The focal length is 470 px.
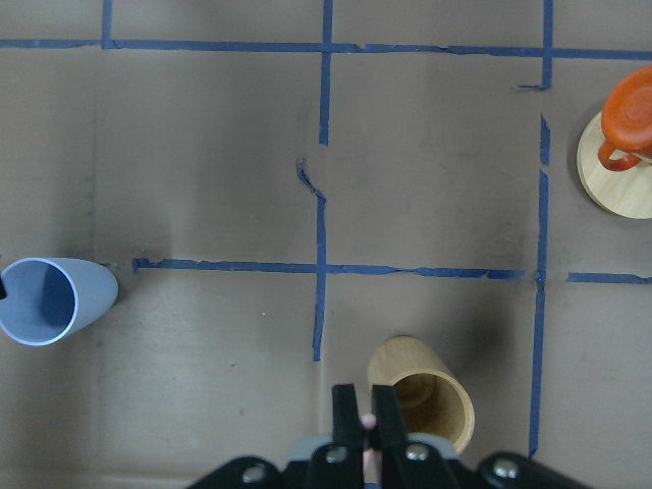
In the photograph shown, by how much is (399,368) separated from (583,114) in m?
0.337

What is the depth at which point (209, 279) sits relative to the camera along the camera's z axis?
1.691 feet

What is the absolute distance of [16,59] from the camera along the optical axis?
1.688 ft

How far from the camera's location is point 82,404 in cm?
52.3

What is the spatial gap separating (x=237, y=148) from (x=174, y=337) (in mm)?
219

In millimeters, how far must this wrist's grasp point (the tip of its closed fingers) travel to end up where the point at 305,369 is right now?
367

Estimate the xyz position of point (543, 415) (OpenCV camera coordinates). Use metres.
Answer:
(0.230, 0.189, 0.510)

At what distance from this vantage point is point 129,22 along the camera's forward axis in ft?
1.675

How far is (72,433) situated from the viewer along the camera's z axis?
1.720 feet

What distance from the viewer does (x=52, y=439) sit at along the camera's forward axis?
525mm

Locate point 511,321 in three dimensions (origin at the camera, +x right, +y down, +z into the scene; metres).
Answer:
(0.194, 0.086, 0.508)

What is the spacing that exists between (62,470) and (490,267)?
52.6cm

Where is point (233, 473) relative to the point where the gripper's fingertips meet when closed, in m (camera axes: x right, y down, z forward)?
(-0.032, -0.009, -0.056)

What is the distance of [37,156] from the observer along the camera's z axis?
0.517 meters

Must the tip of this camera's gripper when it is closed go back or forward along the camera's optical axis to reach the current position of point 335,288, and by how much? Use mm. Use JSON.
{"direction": "forward", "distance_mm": 353}

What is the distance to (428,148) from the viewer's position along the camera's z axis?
0.506m

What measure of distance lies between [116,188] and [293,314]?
238 millimetres

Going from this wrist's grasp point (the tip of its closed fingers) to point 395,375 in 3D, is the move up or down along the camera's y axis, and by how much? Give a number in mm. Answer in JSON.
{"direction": "down", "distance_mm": 51}

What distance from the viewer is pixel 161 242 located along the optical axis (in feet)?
1.693

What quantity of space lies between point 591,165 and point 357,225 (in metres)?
0.252

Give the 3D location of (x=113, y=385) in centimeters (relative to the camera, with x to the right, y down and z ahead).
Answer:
(-24.2, 16.0, 52.2)

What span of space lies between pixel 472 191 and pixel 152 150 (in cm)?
35.0
